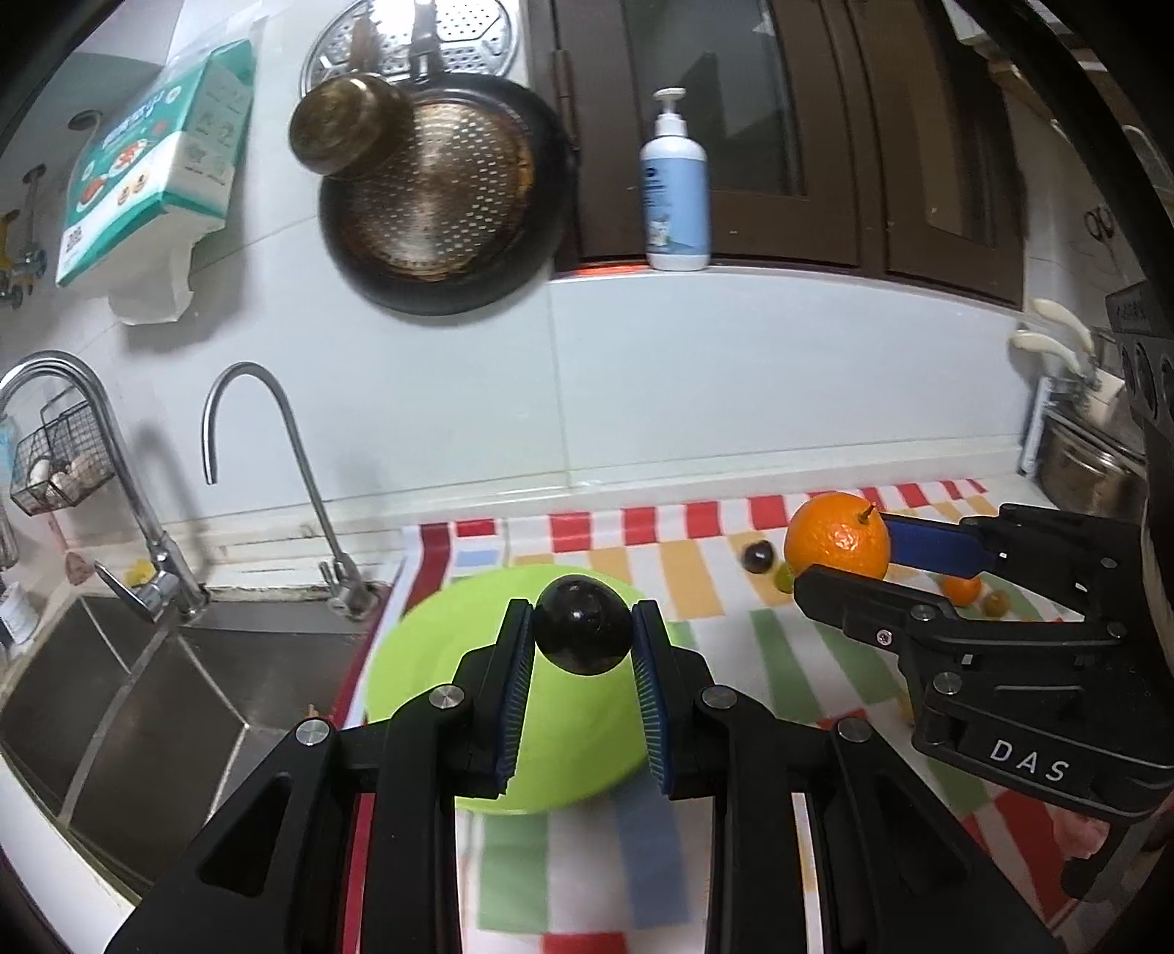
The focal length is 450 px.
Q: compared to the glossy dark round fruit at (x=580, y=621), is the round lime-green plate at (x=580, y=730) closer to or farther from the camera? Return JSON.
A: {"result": "farther"}
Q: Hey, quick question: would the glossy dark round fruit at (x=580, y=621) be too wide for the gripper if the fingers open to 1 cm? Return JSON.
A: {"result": true}
